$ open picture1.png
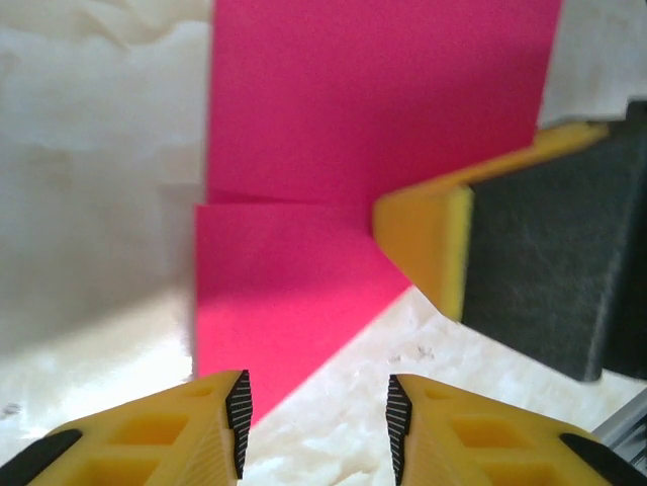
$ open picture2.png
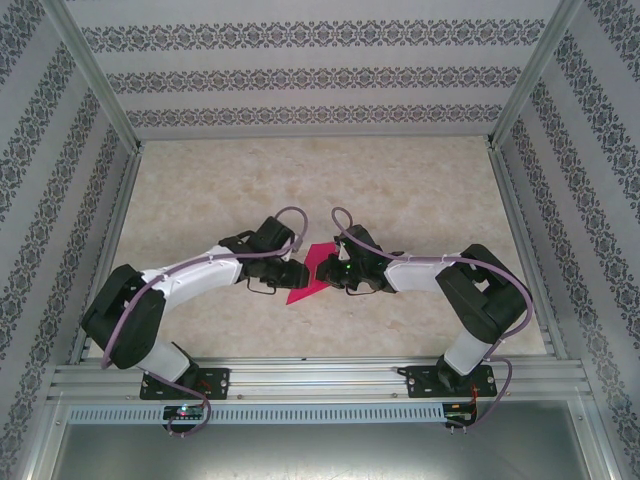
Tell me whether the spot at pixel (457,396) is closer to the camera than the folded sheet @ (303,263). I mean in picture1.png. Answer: Yep.
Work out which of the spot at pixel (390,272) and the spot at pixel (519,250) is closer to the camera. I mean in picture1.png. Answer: The spot at pixel (519,250).
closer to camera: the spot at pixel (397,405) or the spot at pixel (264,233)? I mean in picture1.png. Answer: The spot at pixel (397,405).
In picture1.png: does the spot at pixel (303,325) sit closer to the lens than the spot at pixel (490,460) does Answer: Nope.
